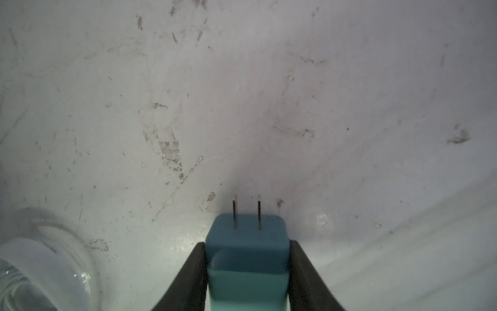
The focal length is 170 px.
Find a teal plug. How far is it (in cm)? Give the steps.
Position in the image: (247, 243)
Endpoints: (205, 253), (289, 253)
Apparent size = 289 - 205 = 84 px
True size ≈ 3.9 cm
Distance from the camera = focal length * true size / apparent size = 170 * 3.9 / 84 = 7.9 cm
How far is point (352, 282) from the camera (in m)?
0.10
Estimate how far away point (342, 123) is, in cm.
9.3
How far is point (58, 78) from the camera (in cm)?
10.7
